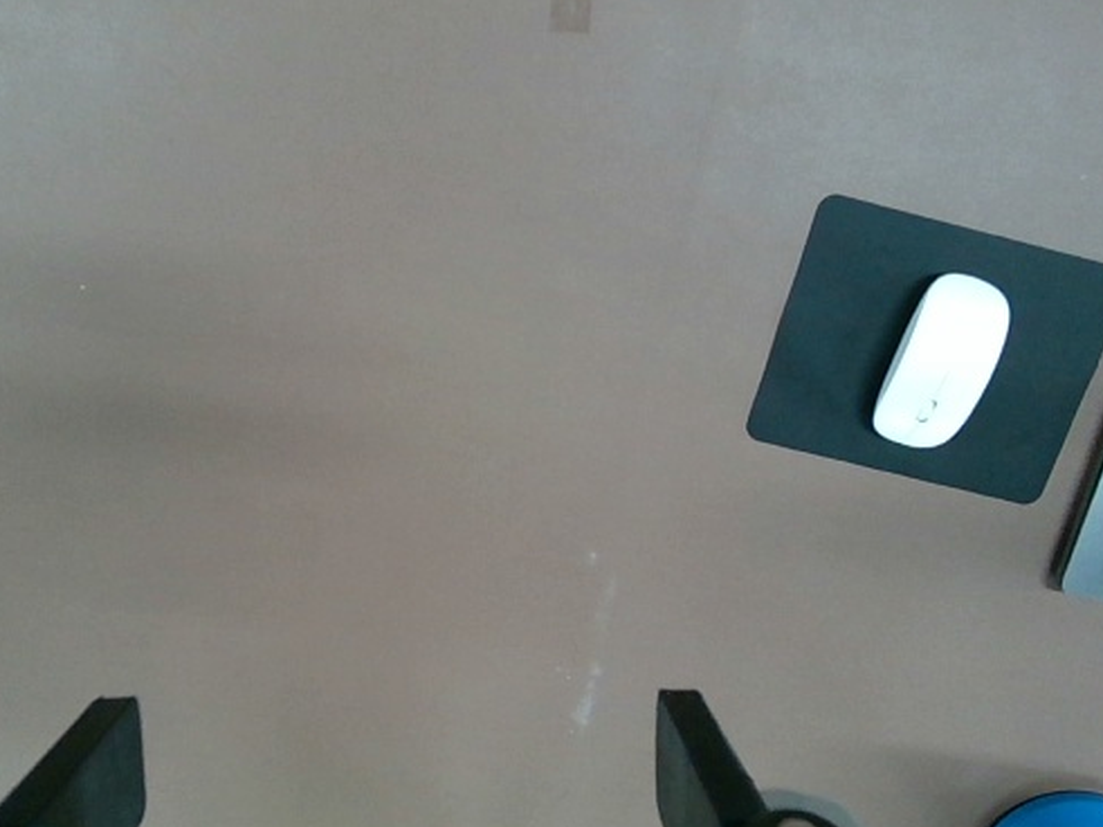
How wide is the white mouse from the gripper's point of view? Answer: 2.4 inches.
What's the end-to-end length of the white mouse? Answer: 4.3 inches.
